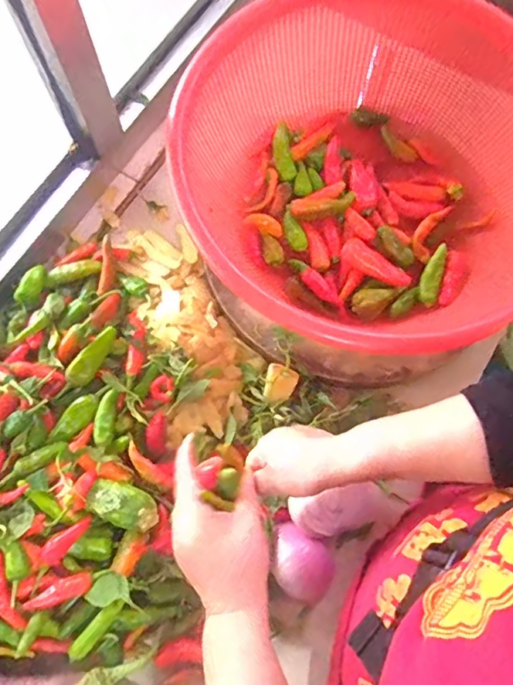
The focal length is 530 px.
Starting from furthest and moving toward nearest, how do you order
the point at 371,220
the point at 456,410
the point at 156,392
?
the point at 371,220 > the point at 156,392 > the point at 456,410

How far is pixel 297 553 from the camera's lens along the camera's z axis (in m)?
0.559

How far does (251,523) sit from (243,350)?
0.807ft

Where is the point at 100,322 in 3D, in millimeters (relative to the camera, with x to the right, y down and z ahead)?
(-178, -23, 607)

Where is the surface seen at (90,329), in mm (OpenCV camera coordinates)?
(-188, -14, 603)

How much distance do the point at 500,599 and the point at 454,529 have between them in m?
0.140

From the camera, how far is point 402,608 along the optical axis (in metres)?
0.373

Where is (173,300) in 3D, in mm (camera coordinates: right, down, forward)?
(-103, -52, 657)

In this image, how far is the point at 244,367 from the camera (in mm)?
639

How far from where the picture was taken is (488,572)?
277mm

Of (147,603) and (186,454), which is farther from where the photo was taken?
(147,603)

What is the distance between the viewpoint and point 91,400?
584mm

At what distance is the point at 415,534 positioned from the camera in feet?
1.378

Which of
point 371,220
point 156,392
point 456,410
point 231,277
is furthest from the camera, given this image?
point 371,220

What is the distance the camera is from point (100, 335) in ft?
1.961

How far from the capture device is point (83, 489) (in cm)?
53.5

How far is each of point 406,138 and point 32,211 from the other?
0.511m

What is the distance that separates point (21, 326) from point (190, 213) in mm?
254

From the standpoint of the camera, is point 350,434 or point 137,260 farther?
point 137,260

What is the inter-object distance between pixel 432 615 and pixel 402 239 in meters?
0.470

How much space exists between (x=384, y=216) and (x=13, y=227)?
0.482 m

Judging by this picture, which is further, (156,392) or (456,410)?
(156,392)

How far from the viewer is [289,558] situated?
0.558m
